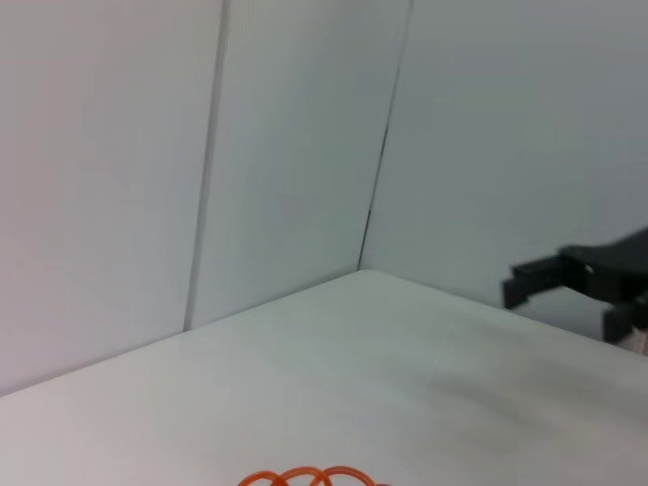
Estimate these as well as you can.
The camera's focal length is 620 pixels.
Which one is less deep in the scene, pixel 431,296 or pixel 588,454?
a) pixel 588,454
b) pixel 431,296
a) pixel 588,454
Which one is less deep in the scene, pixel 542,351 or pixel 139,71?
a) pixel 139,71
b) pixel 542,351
a) pixel 139,71
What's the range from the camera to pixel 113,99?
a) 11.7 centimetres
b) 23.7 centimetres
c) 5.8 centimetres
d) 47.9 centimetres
d) 47.9 centimetres
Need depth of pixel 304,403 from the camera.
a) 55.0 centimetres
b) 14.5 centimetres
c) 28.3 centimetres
a) 55.0 centimetres
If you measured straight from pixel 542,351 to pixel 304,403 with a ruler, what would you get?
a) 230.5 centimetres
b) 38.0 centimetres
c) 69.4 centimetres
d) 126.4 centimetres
b) 38.0 centimetres
